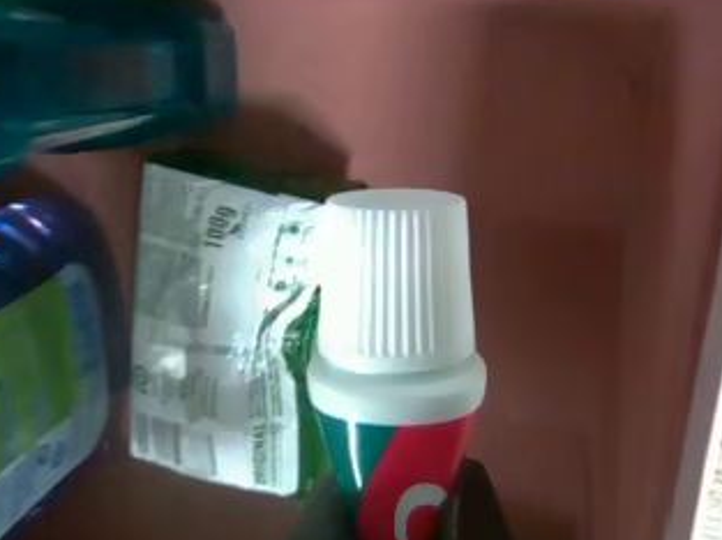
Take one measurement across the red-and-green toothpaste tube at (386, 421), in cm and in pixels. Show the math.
True span ≈ 1.6 cm
Endpoints: (321, 421), (471, 421)
Apparent span = 471 - 321 = 150 px
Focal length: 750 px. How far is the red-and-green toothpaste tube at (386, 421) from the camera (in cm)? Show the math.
Depth = focal length · true span / apparent span = 750 · 1.6 / 150 = 8.0 cm
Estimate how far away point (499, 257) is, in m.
0.21
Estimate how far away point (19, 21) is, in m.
0.12
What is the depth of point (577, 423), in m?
0.21
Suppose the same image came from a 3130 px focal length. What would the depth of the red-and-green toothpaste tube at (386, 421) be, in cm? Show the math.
Depth = focal length · true span / apparent span = 3130 · 1.6 / 150 = 33.4 cm
